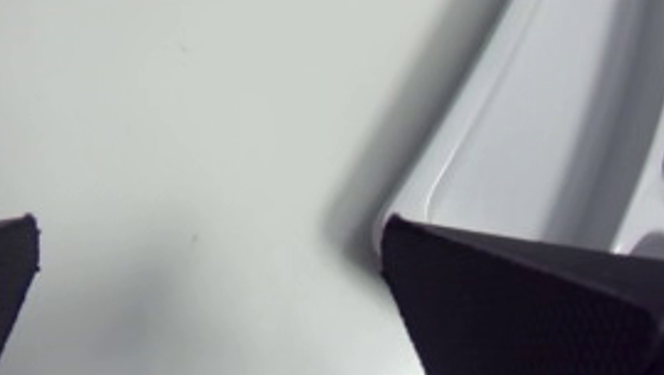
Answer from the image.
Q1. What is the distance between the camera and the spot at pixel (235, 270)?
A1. 0.205 m

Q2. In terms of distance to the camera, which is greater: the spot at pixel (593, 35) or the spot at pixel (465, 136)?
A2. the spot at pixel (593, 35)

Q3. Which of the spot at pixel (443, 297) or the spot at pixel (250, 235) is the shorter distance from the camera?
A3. the spot at pixel (443, 297)

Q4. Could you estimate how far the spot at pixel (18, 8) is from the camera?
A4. 0.216 m

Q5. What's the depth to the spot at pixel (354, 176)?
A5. 0.225 m

